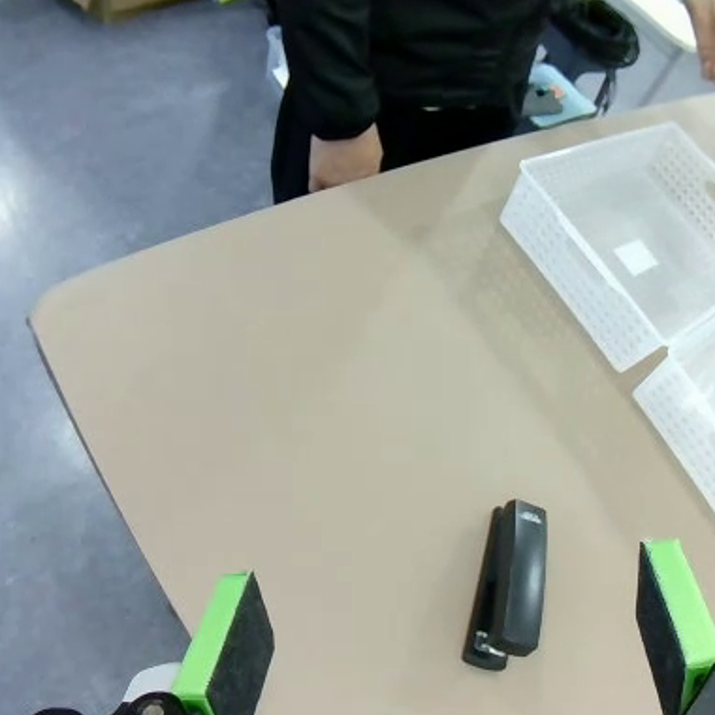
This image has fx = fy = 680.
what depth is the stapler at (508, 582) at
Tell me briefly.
Around 0.435 m.
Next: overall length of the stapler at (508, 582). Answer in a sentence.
I'd say 0.120 m.
